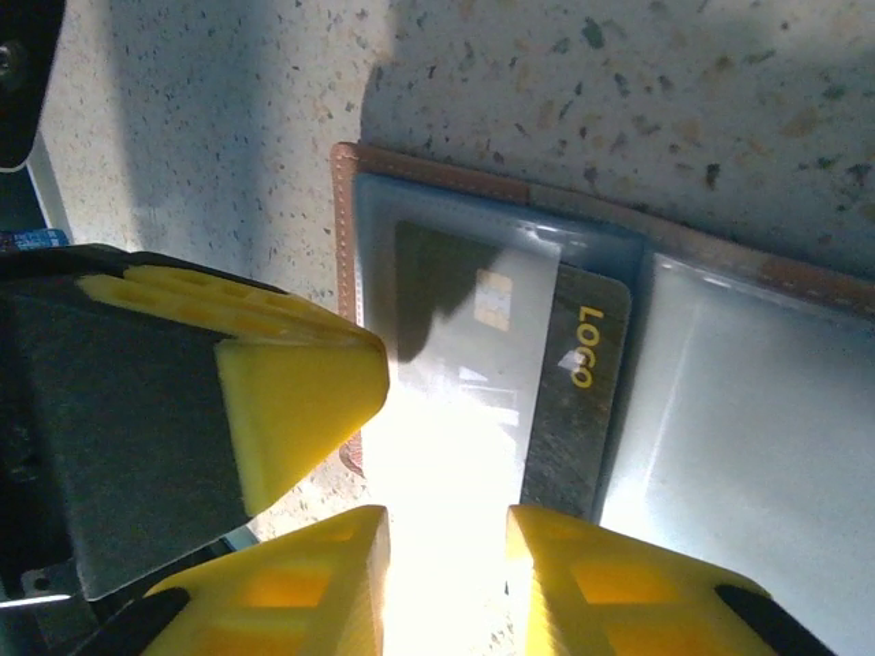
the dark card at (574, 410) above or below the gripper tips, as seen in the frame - above
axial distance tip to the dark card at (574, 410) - 0.02 m
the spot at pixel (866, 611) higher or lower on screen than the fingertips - lower
